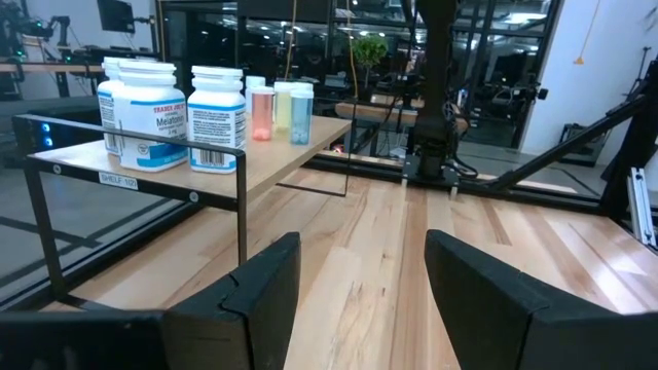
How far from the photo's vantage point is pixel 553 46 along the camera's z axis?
3522 mm

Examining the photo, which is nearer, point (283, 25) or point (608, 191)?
point (608, 191)

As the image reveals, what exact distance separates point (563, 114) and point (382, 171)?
392.0cm

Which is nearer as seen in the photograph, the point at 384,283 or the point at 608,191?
the point at 384,283

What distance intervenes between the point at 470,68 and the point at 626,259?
10.567 feet

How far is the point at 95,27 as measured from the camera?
3.019m

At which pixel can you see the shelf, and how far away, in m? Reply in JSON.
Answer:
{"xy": [269, 157], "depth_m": 0.337}

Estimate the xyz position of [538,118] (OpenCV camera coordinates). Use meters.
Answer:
(2.363, -0.799, 3.788)

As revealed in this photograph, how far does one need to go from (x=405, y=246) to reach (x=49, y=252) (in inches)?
16.40

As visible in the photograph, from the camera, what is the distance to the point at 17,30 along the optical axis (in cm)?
253.0

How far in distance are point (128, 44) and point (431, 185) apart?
3.551 metres

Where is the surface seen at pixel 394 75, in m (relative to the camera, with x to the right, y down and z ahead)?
(0.414, -0.753, 2.218)

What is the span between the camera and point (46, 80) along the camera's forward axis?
2634 mm

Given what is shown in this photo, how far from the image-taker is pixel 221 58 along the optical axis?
3.156 metres

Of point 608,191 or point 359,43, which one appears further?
point 359,43

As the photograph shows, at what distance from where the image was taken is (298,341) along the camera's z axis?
30.8cm

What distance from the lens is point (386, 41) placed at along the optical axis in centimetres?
219.5

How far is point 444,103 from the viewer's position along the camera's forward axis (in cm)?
66.2
